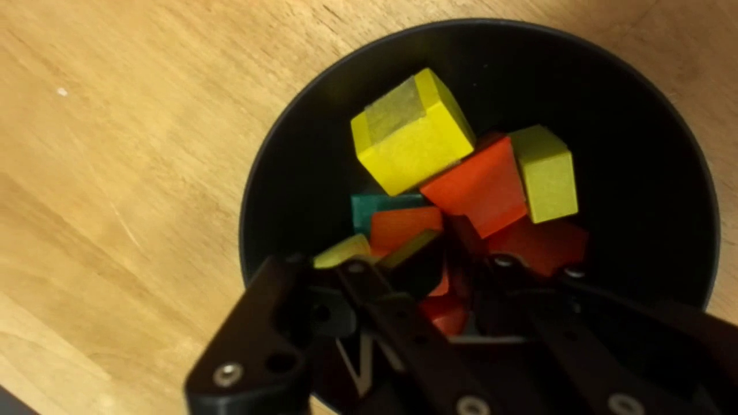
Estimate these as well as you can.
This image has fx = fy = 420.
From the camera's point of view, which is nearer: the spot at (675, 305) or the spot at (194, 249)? spot at (675, 305)
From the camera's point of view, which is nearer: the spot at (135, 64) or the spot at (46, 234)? spot at (135, 64)
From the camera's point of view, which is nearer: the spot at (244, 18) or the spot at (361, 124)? spot at (361, 124)
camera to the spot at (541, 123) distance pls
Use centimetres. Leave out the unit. 18.5
